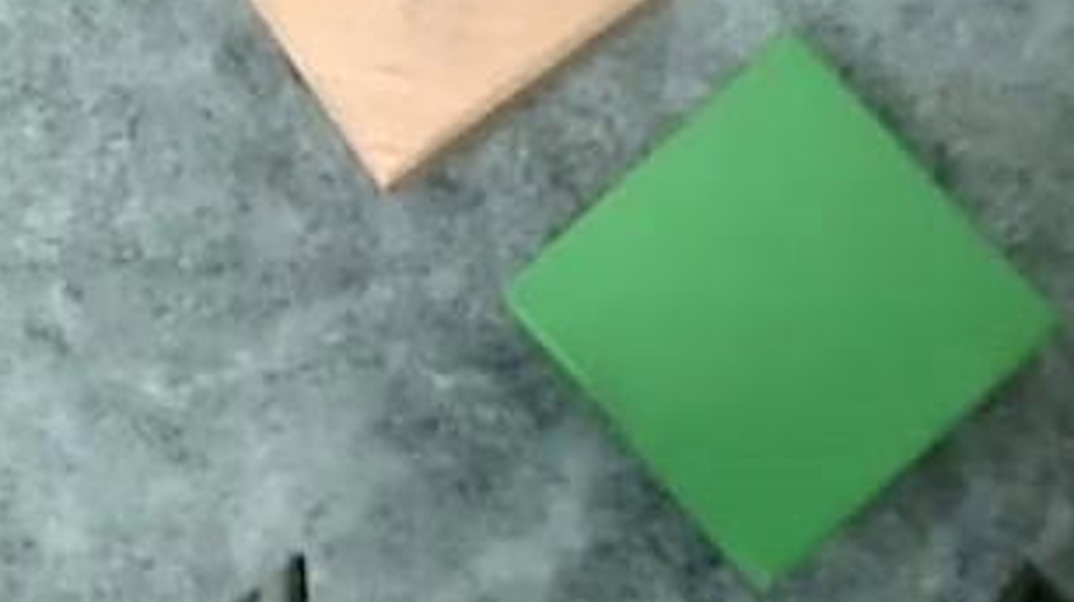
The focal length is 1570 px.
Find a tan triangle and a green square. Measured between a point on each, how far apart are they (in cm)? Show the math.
Tan triangle: pixel (421, 15), depth ≈ 14.8 cm
Green square: pixel (781, 299), depth ≈ 14.1 cm
Offset across the image ≈ 4.2 cm
Depth offset = 14.8 - 14.1 = 0.7 cm
Distance = √(offset across the image² + depth offset²) = √(4.2² + 0.7²) = 4.3 cm
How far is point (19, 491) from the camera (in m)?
0.159
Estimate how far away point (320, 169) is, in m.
0.155
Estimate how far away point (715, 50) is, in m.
0.151
